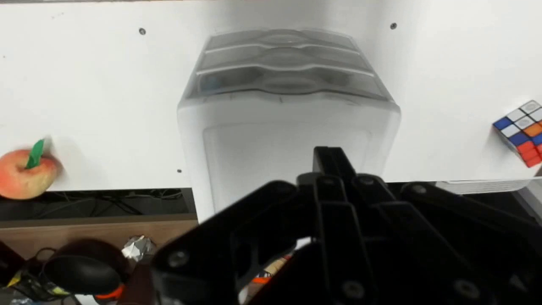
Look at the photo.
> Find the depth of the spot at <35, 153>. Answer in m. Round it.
Around 0.45m.
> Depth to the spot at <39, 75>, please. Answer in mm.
400mm, roughly.
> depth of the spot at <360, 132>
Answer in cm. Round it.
Close to 25cm.
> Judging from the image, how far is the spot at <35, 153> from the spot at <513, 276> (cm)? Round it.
Somewhere around 54cm.
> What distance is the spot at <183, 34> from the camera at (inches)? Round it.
15in from the camera.
